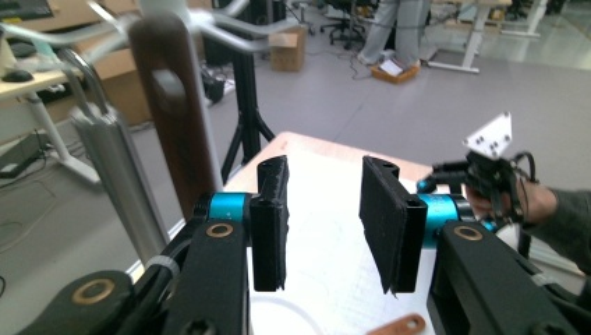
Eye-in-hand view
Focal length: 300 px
Of the spot at pixel column 67, row 120 and the spot at pixel column 552, row 236, the more remote from the camera is the spot at pixel column 67, row 120.
From the lens, the spot at pixel column 453, row 46 is about 11.6 feet away.
Looking through the camera, the spot at pixel column 400, row 133 is about 6.7 feet away.
Ranking the spot at pixel column 303, row 161 and the spot at pixel column 573, row 122 by depth, the farther comes out as the spot at pixel column 573, row 122.
